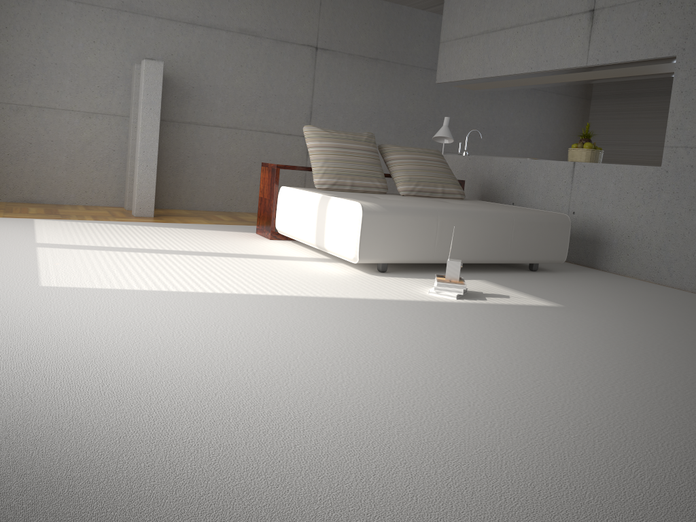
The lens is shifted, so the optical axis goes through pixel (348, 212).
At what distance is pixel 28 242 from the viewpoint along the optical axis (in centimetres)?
440

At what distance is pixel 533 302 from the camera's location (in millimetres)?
3957

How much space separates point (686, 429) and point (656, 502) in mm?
612

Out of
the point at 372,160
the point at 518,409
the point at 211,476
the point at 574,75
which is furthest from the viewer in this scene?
the point at 574,75

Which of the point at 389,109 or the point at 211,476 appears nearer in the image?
the point at 211,476

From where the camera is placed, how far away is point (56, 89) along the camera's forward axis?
22.3 feet

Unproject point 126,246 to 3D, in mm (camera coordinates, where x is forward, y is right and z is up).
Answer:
(4616, -1700, -257)

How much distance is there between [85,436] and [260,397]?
56 cm

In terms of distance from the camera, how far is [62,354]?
2225 mm

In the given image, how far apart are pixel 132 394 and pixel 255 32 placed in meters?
6.59

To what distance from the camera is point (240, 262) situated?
438cm

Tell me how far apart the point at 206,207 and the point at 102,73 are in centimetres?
202

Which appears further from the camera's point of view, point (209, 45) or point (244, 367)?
point (209, 45)

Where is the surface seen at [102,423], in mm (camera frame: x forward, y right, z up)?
(1717, -702, -601)

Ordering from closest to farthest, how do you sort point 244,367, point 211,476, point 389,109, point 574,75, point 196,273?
point 211,476 → point 244,367 → point 196,273 → point 574,75 → point 389,109

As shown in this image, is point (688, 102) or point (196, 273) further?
point (688, 102)

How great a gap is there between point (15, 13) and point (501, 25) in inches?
215

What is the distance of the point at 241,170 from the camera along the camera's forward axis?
7.94 meters

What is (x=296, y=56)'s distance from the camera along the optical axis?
8.11 meters

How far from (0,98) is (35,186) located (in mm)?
1018

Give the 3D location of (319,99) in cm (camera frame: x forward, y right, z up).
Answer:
(835, -39, 158)

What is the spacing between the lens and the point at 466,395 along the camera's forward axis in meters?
2.19

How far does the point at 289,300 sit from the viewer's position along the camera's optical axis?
3387 millimetres
